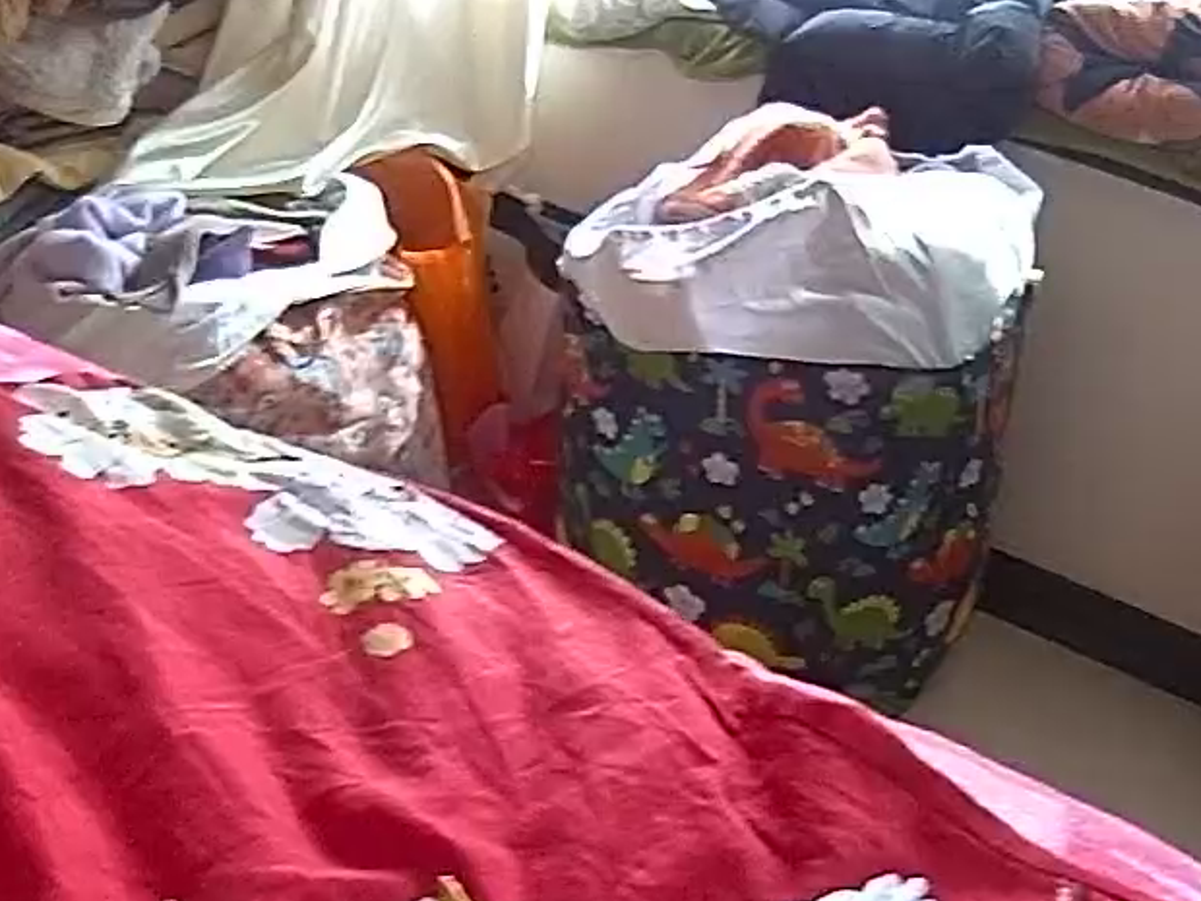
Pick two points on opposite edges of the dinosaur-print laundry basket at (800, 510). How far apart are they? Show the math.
Physical size ≈ 49.4 cm
Edge pixels: (562, 468), (992, 501)
Size in pixels = √((992 - 562)² + (501 - 468)²) = 431 px
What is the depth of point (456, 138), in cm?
159.0
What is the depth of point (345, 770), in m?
0.359
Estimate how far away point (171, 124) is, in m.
1.438
